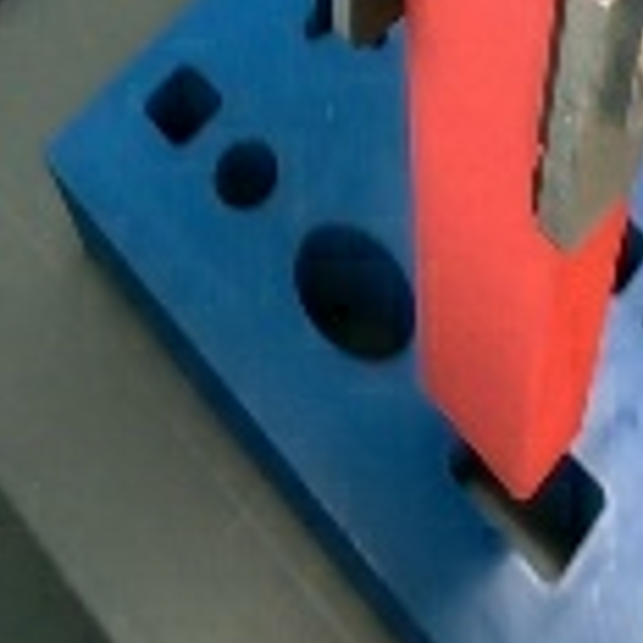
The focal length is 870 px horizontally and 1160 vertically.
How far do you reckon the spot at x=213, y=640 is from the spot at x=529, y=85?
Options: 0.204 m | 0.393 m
0.204 m
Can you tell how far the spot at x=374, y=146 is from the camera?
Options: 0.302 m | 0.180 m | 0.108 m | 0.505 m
0.302 m
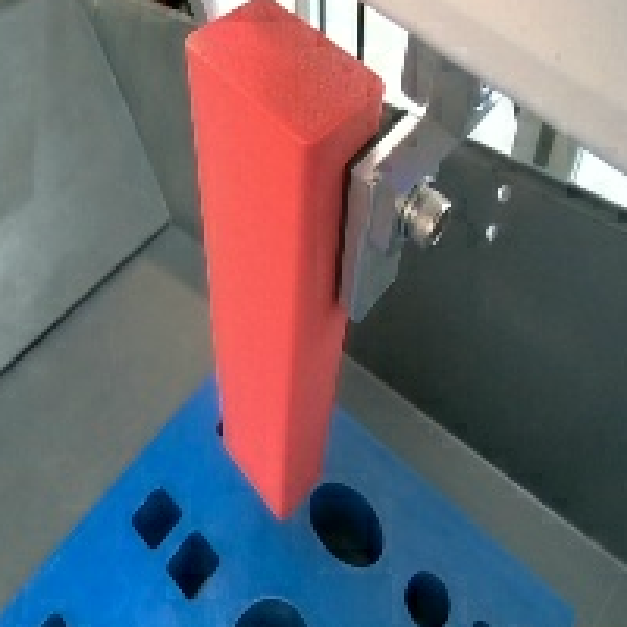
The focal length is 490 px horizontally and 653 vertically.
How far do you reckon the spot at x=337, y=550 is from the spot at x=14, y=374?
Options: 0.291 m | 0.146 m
0.291 m
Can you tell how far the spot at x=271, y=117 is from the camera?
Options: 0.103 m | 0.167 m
0.103 m
